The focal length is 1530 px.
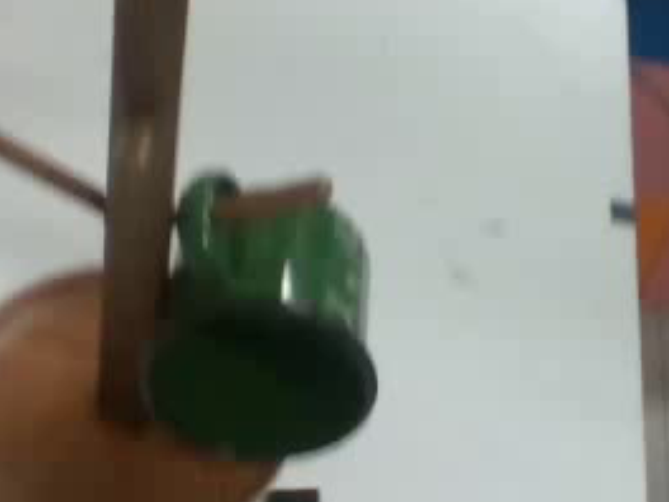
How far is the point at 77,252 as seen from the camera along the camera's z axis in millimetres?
728

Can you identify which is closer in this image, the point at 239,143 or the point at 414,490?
the point at 414,490

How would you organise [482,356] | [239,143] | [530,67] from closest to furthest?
[482,356]
[239,143]
[530,67]

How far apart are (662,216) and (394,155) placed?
65.5cm

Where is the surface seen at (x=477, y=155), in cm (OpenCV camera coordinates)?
(7.6, -5.0, 80.8)

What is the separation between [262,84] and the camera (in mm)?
819

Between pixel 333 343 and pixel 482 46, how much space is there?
0.34m

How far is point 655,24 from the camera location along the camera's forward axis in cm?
121.3

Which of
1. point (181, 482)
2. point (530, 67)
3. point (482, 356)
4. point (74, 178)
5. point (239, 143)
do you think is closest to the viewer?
point (74, 178)

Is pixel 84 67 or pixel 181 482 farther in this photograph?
pixel 84 67

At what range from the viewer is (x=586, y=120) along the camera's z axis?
2.749ft

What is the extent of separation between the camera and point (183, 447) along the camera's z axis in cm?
64.9

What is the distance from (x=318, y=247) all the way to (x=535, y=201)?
24.1 cm

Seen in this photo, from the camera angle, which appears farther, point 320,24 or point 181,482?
point 320,24

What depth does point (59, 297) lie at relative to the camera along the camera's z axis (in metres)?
0.69

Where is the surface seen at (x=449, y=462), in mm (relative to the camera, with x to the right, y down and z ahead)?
(51, 94, 678)

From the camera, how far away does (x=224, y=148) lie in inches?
30.90

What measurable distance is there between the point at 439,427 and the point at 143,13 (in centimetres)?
28.4

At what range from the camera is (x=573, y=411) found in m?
0.71

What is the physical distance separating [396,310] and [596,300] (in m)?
0.10

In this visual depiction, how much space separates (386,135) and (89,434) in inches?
9.77

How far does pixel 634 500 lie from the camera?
2.228 ft

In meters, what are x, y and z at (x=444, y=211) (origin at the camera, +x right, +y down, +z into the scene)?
(0.056, -0.020, 0.777)
